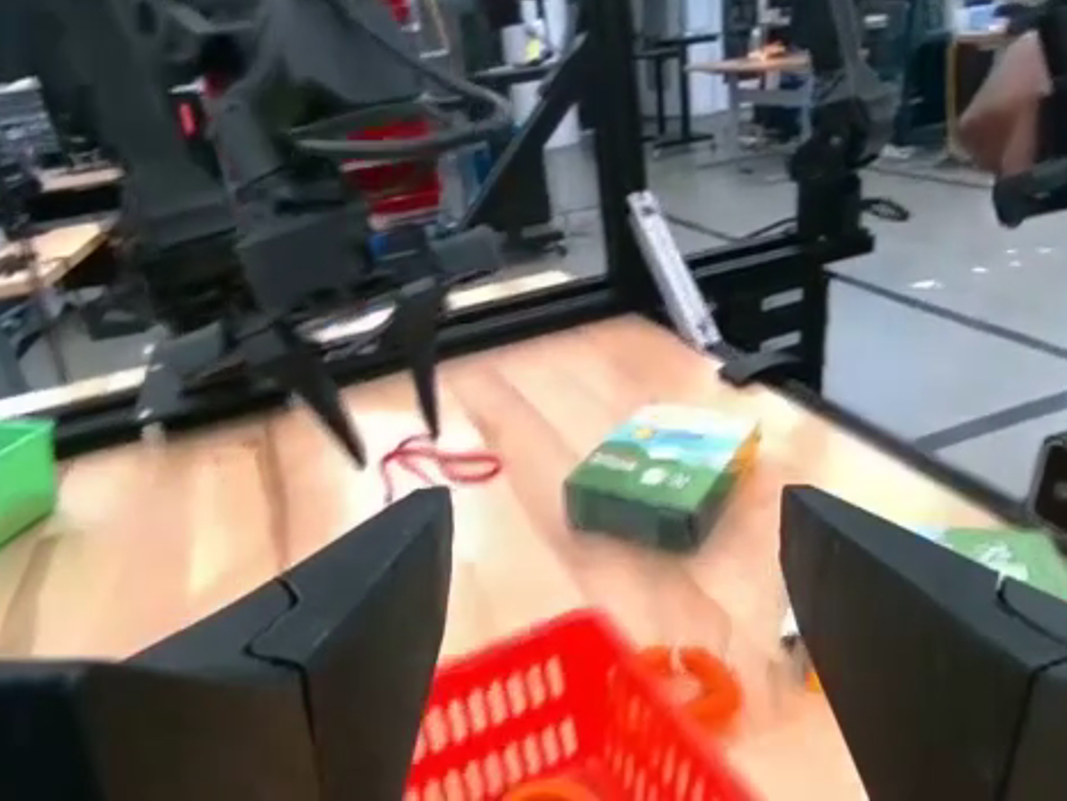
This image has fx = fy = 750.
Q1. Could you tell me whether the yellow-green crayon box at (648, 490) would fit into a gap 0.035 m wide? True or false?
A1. False.

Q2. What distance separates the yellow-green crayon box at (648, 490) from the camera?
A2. Close to 37.3 cm.

